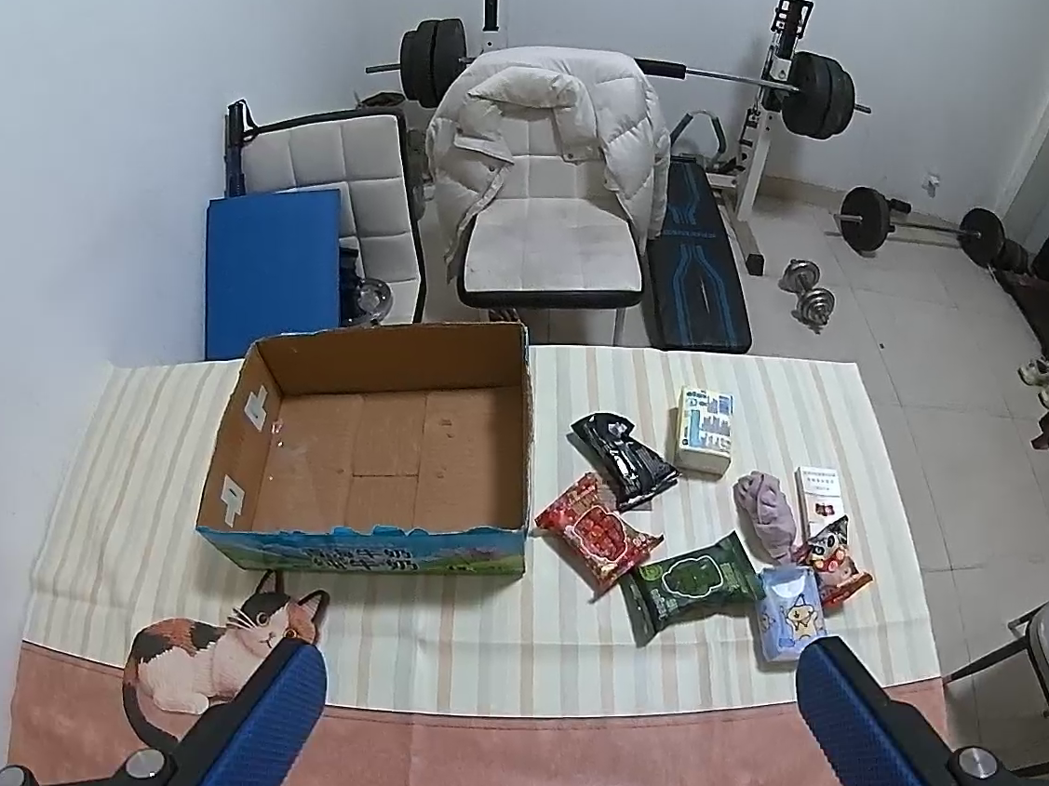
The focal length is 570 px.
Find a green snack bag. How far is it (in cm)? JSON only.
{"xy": [713, 578], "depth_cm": 56.2}
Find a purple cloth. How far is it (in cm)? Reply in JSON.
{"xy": [759, 498], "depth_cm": 60.5}
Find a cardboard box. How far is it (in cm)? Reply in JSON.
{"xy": [361, 447], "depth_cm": 65.0}
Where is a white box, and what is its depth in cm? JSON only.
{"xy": [703, 422], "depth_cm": 64.5}
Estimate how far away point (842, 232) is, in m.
2.117
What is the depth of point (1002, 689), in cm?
117.3
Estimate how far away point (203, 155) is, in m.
0.851
